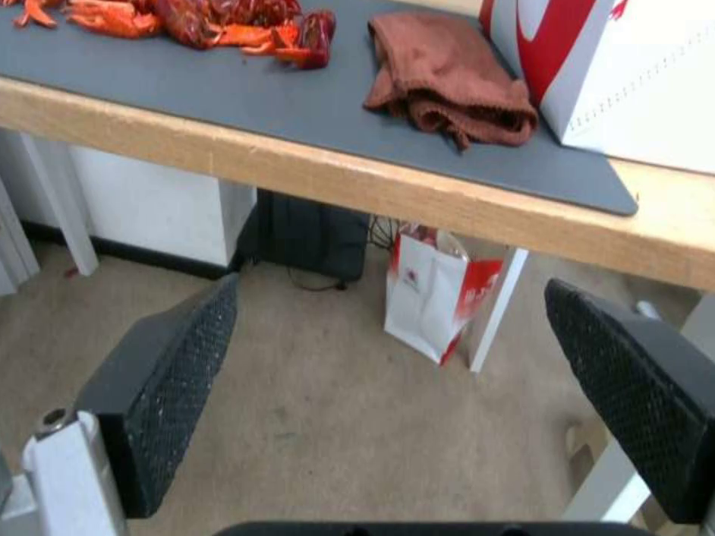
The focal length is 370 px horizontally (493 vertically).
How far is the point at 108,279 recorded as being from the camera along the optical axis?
116.7 centimetres

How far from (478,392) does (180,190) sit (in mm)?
966

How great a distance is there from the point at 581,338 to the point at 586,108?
0.21m

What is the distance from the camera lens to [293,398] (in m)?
0.99

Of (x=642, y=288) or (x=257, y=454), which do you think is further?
(x=642, y=288)

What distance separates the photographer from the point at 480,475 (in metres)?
0.92

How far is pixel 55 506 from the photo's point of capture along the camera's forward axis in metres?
0.06

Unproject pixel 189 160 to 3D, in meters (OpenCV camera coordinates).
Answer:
(-0.107, -0.051, 0.237)

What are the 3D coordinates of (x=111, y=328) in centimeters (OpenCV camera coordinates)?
(-70.6, 13.1, 105.8)

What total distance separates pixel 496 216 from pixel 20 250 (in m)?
1.40

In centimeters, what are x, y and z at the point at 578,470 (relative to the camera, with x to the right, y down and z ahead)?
(57.4, 39.4, 94.8)

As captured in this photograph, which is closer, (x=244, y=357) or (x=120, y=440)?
(x=120, y=440)

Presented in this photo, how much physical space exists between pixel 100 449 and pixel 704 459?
0.12m

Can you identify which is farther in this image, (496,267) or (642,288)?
(642,288)

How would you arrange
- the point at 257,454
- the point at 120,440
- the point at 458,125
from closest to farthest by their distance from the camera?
the point at 120,440, the point at 458,125, the point at 257,454

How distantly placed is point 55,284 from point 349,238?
0.93 m

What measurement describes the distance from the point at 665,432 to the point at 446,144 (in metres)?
0.20

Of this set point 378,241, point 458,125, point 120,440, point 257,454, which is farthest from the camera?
point 378,241

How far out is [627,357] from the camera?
88 millimetres

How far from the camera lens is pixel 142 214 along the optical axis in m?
1.14

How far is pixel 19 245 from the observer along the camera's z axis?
43.32 inches

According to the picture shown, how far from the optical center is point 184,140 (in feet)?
0.76

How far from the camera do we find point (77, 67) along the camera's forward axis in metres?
0.26
